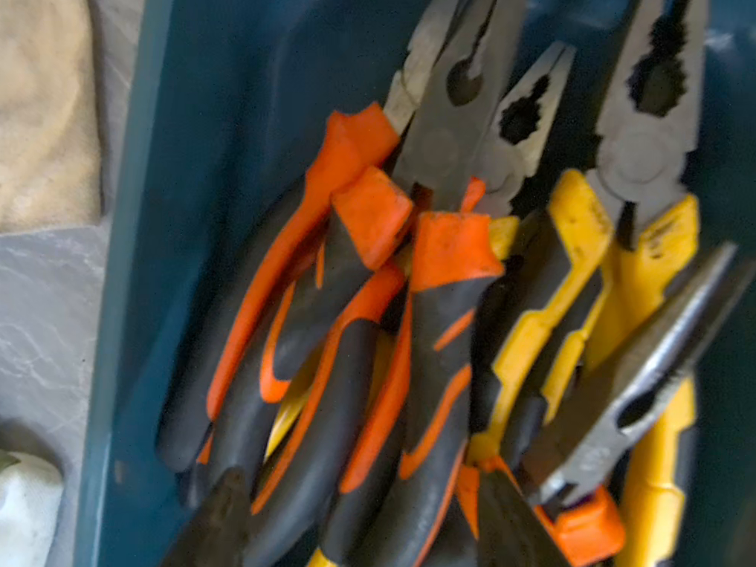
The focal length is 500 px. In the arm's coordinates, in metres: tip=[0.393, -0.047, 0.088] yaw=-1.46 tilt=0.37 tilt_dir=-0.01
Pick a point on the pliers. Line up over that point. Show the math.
Pliers: at (443, 323)
Spot straight below the gripper: (351, 418)
Error right in the picture ≈ 0.022 m
Error up in the picture ≈ 0.024 m
Picture right, in the arm's axes = (cos(yaw), sin(yaw)) = (cos(-1.46), sin(-1.46)) = (0.111, -0.994)
Picture up, in the arm's axes = (-sin(yaw), cos(yaw)) = (0.994, 0.111)
Move = error right × picture right + error up × picture up = 0.022 × (0.111, -0.994) + 0.024 × (0.994, 0.111) = (0.026, -0.019) m
Goal = tip + move = (0.393, -0.047) + (0.026, -0.019) = (0.419, -0.066) m
Distance to move = √(0.026² + (-0.019)²) = 0.032 m
Lined up already (within 0.02 m)? 0.032 ≥ 0.02, so no
